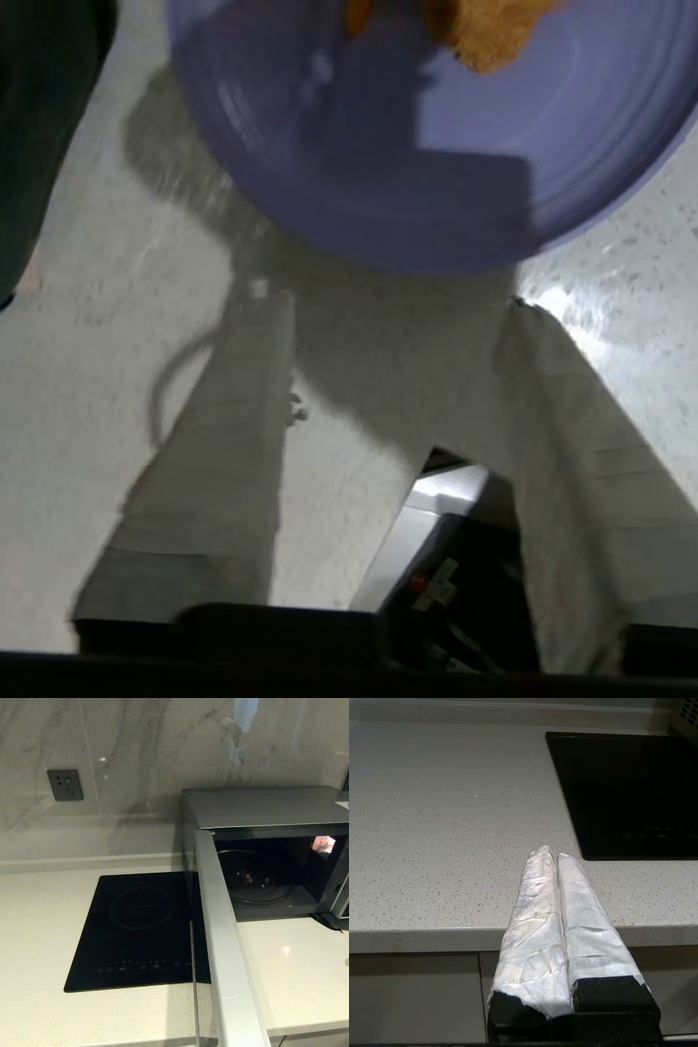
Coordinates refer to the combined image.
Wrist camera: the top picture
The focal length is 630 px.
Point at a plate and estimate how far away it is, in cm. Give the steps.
Location: (392, 174)
Edges: (202, 136), (685, 136)
Span in the image = 685 - 202 = 483 px
Physical span ≈ 17.4 cm
Depth = focal length · physical span / span in the image = 630 · 17.4 / 483 = 22.7 cm
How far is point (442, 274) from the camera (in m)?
0.241
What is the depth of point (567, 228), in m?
0.229
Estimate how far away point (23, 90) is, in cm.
25.5
